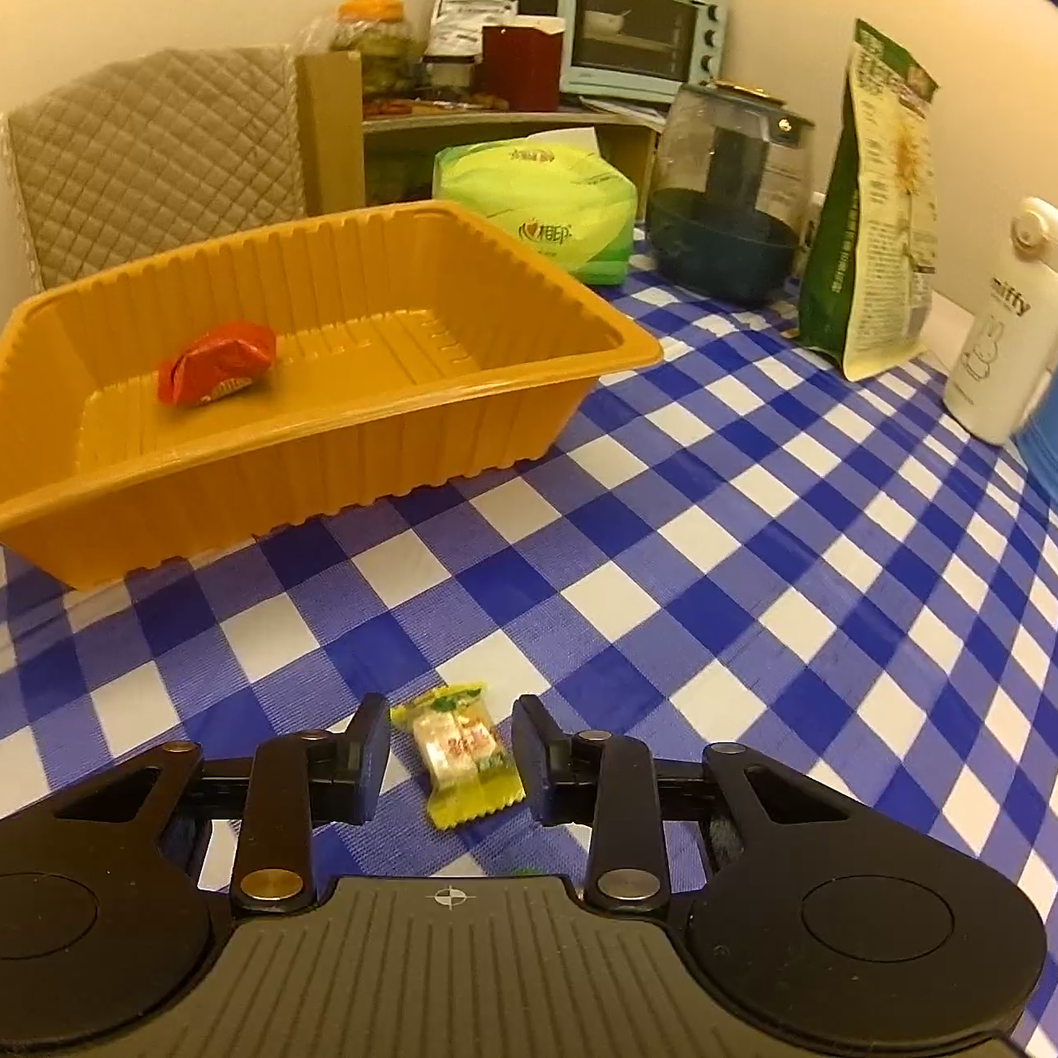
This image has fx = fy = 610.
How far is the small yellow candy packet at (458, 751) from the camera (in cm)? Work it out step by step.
True size ≈ 2.2 cm
Edge pixels: (424, 765), (498, 737)
Size in pixels = √((498 − 424)² + (765 − 737)²) = 79 px
Distance = focal length × true size ÷ size in pixels = 610 × 2.2 ÷ 79 = 17.0 cm
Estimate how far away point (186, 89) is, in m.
0.583
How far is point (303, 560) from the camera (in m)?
0.224
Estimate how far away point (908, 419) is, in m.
0.312
